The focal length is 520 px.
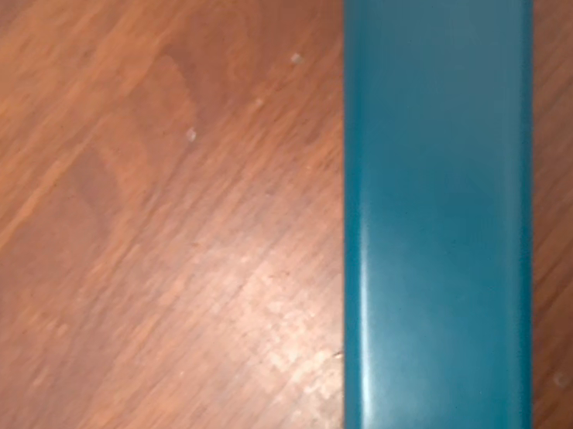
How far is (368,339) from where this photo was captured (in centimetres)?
7.3

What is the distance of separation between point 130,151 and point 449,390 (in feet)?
0.28

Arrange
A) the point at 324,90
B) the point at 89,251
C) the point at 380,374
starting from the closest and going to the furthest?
1. the point at 380,374
2. the point at 324,90
3. the point at 89,251

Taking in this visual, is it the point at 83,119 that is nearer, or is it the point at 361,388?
the point at 361,388

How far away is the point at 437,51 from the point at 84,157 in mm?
86

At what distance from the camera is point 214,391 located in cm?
11.9

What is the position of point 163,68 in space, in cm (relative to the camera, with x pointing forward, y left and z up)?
(12.5, 2.4, 2.9)

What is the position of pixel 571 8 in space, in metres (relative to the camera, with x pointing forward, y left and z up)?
(0.091, -0.054, 0.038)

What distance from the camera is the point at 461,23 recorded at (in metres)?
0.07

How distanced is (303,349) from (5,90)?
8.5 cm

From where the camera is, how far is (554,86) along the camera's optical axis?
92mm

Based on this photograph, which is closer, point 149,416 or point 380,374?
point 380,374

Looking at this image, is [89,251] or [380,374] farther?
[89,251]

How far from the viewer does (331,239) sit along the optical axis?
109 millimetres

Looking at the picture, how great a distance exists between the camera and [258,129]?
0.12 metres

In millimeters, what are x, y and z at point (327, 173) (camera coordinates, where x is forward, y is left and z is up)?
(110, -9, 8)

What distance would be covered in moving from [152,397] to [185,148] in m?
0.05

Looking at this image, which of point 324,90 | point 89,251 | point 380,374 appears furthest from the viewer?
point 89,251

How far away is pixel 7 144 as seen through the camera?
13.9cm

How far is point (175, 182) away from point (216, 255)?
0.02 m

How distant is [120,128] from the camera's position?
12.9cm

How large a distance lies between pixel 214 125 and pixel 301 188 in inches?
0.90

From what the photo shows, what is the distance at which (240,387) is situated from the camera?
117mm
